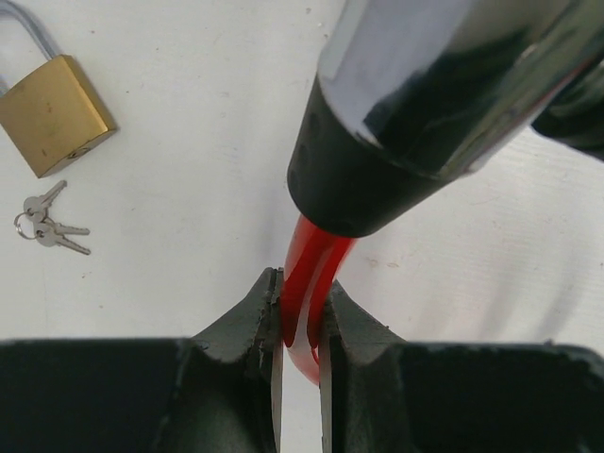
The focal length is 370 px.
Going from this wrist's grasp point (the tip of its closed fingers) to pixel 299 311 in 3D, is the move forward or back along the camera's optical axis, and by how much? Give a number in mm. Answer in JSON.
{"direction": "back", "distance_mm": 43}

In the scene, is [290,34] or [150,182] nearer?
[290,34]

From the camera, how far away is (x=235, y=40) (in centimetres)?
21.1

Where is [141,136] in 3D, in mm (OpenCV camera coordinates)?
(-104, -61, 238)

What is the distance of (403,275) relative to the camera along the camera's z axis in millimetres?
242

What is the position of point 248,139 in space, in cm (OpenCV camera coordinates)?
(-3.3, -5.6, 22.8)

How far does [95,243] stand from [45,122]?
0.089 m

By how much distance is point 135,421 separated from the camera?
0.030 m

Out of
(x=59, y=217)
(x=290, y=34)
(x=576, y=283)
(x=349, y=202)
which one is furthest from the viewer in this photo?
(x=59, y=217)

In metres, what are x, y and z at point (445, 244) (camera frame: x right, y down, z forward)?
(0.090, 0.009, 0.231)

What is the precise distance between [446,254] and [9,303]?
34.3 cm

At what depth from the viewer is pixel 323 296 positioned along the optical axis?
102 mm

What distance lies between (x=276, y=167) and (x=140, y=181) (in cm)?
9.5

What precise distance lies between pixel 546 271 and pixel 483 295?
0.130ft

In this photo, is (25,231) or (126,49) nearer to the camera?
(126,49)

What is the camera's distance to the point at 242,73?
216mm

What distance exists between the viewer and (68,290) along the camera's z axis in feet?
0.946

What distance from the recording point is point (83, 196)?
0.850 ft

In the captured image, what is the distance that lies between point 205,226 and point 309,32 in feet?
0.447

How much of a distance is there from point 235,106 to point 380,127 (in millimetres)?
190

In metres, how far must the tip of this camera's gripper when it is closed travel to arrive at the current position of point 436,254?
0.120

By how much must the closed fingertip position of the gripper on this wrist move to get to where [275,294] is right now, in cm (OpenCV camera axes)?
(-0.8, 0.1, -4.0)

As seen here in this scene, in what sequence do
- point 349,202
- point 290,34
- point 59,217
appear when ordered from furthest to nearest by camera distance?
point 59,217
point 290,34
point 349,202

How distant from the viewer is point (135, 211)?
0.842 ft

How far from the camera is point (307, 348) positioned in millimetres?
119

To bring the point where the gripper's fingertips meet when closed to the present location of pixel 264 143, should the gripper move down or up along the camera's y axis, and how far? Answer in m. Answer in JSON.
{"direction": "up", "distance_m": 0.071}

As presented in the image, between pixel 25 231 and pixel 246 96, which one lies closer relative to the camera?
pixel 246 96
